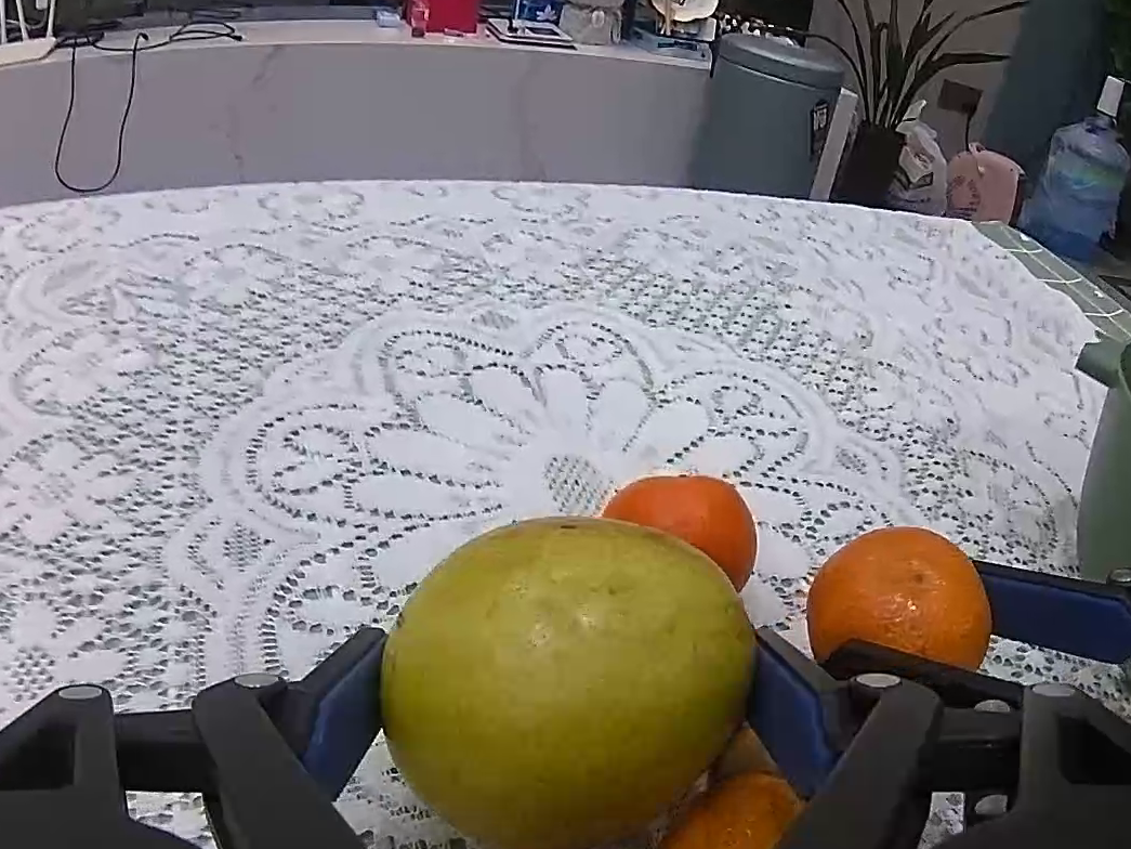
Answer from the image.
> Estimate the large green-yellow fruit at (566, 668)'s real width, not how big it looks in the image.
64 mm
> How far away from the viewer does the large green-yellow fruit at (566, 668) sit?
121 mm
